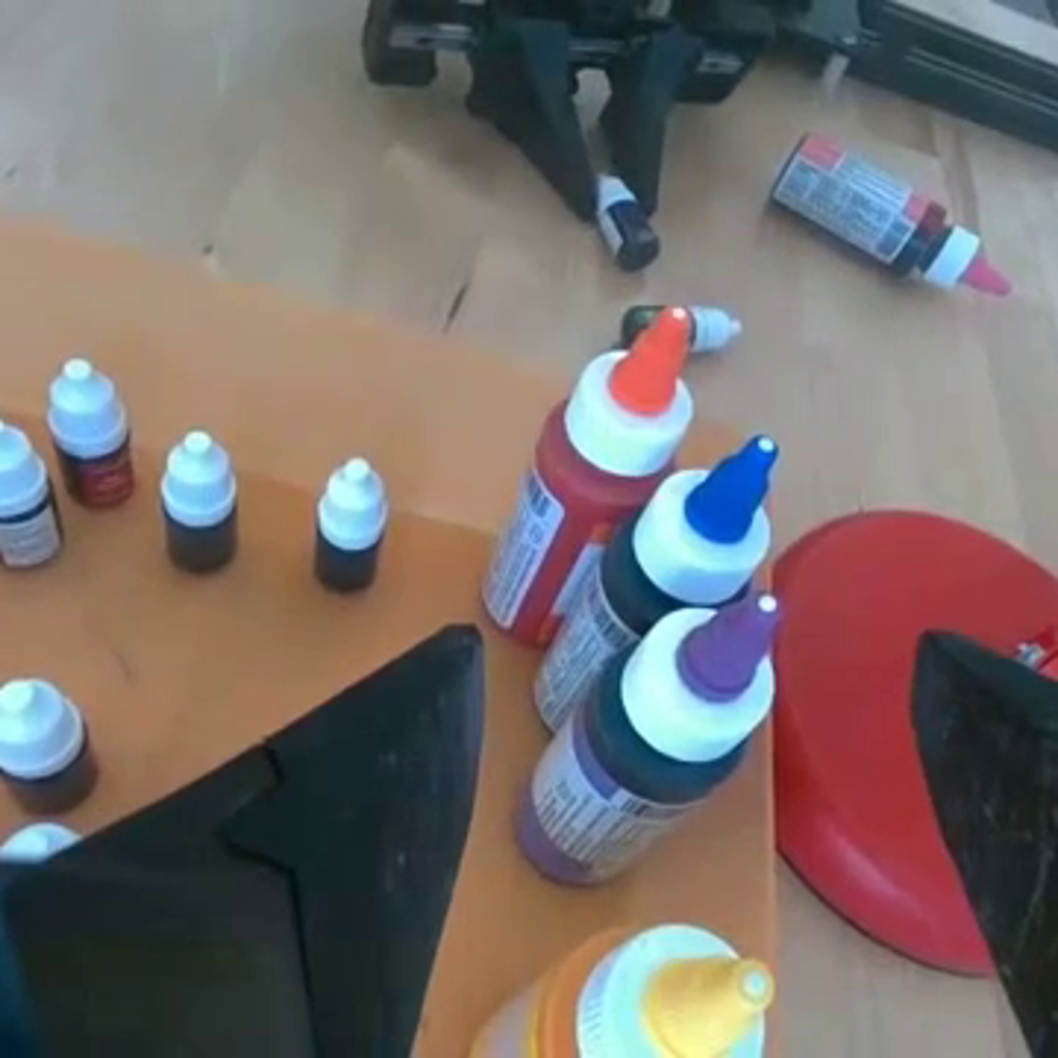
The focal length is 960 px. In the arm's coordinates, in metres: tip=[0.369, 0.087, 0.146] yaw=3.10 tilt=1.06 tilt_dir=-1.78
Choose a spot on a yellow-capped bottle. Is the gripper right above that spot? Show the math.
Yellow-capped bottle: at (642, 1003)
Where the gripper would land: (466, 1000)
Gap right in the image ≈ 0.012 m
Gap up in the image ≈ -0.020 m
Image right, in the arm's axes = (cos(yaw), sin(yaw)) = (cos(3.10), sin(3.10)) = (-0.999, 0.042)
Image up, in the arm's axes = (-sin(yaw), cos(yaw)) = (-0.042, -0.999)
Move = gap right · image right + gap up · image up = 0.012 · (-0.999, 0.042) + (-0.020) · (-0.042, -0.999) = (-0.011, 0.020) m
Target = tip + move = (0.369, 0.087) + (-0.011, 0.020) = (0.358, 0.107) m
Distance to move = √((-0.011)² + 0.020²) = 0.023 m
Lined up (within 0.02 m)? 0.023 ≥ 0.02, so no
